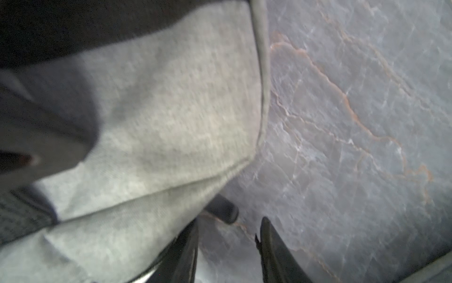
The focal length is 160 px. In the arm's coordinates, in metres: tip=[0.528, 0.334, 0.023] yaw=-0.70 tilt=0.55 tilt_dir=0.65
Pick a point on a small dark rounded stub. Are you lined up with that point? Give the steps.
Small dark rounded stub: pixel (221, 208)
Spot straight below the gripper: (224, 226)
Gap right in the picture ≈ -0.002 m
Gap up in the picture ≈ 0.012 m
Picture right, in the arm's axes = (cos(yaw), sin(yaw)) = (cos(-0.70), sin(-0.70)) = (0.765, -0.644)
Picture up, in the arm's axes = (-sin(yaw), cos(yaw)) = (0.644, 0.765)
Move = gap right × picture right + gap up × picture up = -0.002 × (0.765, -0.644) + 0.012 × (0.644, 0.765) = (0.006, 0.010) m
New position = tip + move = (0.528, 0.334) + (0.006, 0.010) = (0.534, 0.344) m
Length of the move = √(0.006² + 0.010²) = 0.012 m
Lined up (within 0.02 m)? 0.012 < 0.02, so yes
